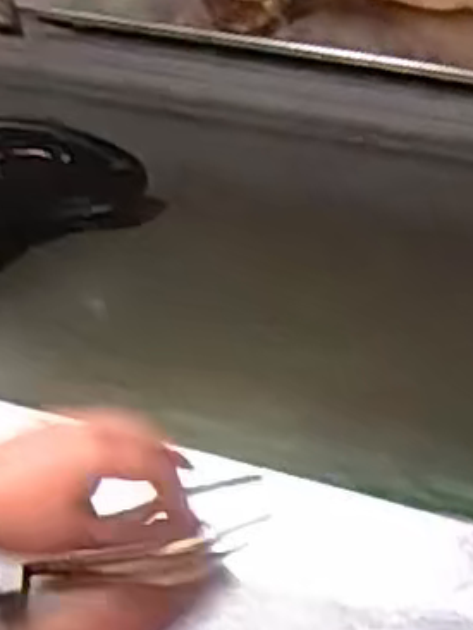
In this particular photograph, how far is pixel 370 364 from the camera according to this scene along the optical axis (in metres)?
0.843

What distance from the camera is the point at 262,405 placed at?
2.819 ft

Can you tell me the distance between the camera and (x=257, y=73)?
3.619 feet

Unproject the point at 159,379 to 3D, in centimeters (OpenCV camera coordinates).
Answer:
(-5.8, 4.9, 87.9)

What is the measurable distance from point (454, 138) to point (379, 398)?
292mm

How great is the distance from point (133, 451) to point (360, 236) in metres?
0.341

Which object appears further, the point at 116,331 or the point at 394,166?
the point at 394,166

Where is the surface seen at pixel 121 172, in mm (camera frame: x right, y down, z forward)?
(-91, -111, 959)

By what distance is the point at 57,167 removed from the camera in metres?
0.950

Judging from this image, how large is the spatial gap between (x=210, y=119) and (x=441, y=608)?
56.7 cm

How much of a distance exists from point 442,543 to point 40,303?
384 mm

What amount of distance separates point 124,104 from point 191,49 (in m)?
0.084

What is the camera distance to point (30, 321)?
0.910m

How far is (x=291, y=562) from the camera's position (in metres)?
0.671

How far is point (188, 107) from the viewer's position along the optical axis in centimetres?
109.0

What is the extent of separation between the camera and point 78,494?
61.1 centimetres

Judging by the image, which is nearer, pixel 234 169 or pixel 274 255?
pixel 274 255

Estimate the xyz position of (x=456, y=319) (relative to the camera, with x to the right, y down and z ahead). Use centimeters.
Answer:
(16.0, 0.3, 85.3)

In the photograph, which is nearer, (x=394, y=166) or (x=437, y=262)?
(x=437, y=262)

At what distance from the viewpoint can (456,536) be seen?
26.74 inches

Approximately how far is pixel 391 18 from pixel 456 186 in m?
0.229
